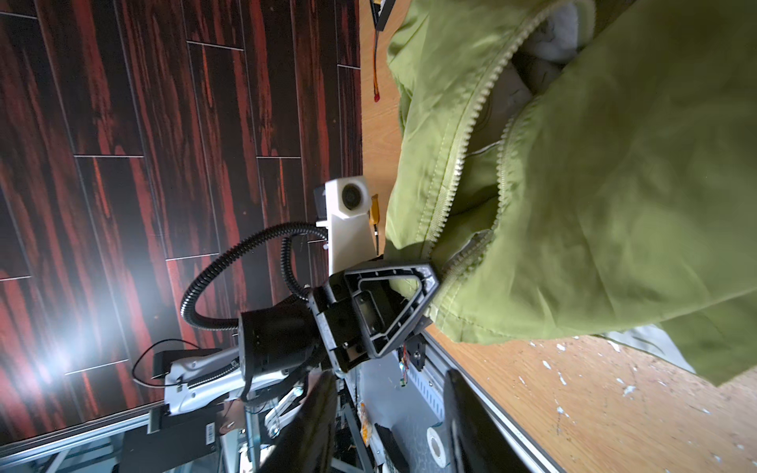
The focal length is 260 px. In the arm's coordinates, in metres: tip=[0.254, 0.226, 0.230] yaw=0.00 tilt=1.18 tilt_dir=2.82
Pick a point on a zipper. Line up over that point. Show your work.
Zipper: pixel (440, 215)
Where the gripper would land: (550, 329)
Offset right in the image ≈ -0.045 m
Offset up in the image ≈ 0.050 m
Image right, in the arm's axes = (cos(yaw), sin(yaw)) = (cos(0.00), sin(0.00)) = (1.000, 0.000)
Image up, in the arm's axes = (-sin(yaw), cos(yaw)) = (0.000, 1.000)
Move = offset right * image right + offset up * image up = -0.045 * (1.000, 0.000) + 0.050 * (0.000, 1.000) = (-0.045, 0.050) m
Target = tip + move = (0.254, 0.226) + (-0.045, 0.050) = (0.209, 0.276) m
Length of the move = sqrt((-0.045)^2 + 0.050^2) = 0.067 m
Lined up before moving (within 0.02 m)? 0.067 >= 0.02, so no
